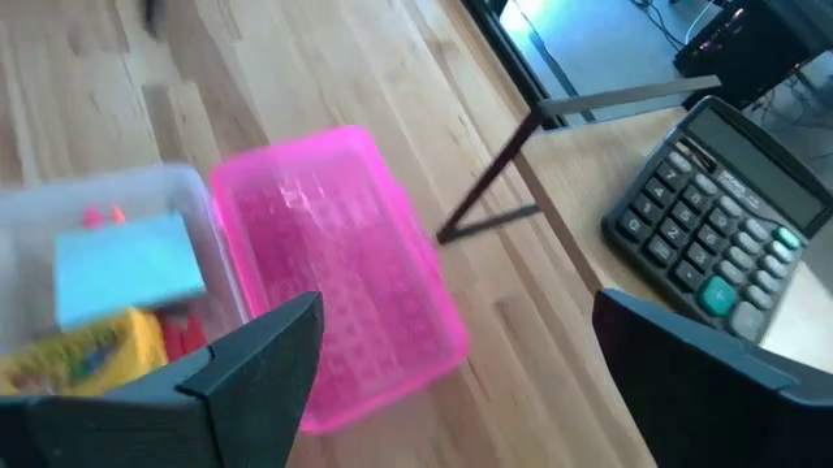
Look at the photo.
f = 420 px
(1) Relative to where the hand is now, is the light-blue notepad left or right?
Solution: left
(2) Suppose you drive the end effector forward by 11 cm. Would you still come up short of the light-blue notepad? Return a boolean.
Solution: true
